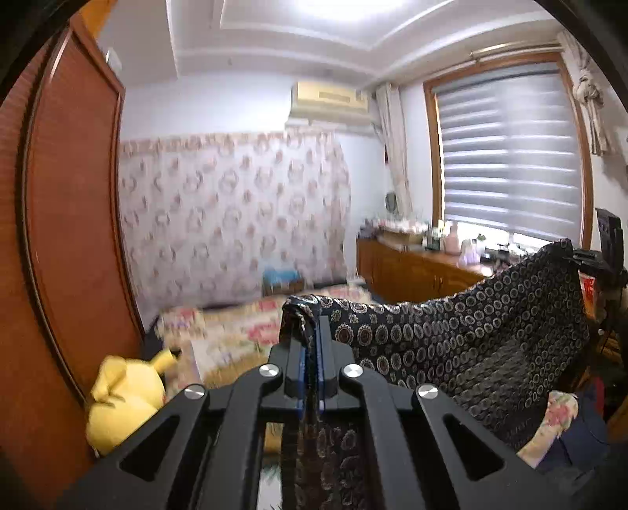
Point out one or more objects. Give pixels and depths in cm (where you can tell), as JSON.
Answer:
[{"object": "window blind", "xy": [510, 157]}, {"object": "small yellow plush toy", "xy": [126, 396], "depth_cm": 45.3}]

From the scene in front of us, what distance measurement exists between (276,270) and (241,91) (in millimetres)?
1781

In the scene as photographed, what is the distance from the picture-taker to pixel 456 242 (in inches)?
67.33

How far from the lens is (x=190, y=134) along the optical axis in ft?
5.662

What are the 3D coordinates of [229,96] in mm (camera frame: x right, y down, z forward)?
(-765, -1520, 1761)

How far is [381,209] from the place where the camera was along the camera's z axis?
8.740 feet

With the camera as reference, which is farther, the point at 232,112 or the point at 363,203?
the point at 363,203

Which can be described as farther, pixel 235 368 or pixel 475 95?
pixel 475 95

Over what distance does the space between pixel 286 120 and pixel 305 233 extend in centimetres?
113.4

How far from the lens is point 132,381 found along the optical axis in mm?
524

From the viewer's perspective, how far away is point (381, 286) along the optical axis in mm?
2313

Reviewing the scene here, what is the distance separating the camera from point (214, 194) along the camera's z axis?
194.2 cm

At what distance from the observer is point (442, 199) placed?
6.497 ft

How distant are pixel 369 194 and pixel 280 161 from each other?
1.050m

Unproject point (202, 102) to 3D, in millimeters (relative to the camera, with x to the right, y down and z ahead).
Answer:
(-992, -1442, 1686)

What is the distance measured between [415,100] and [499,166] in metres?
1.082

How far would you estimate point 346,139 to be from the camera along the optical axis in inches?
90.56
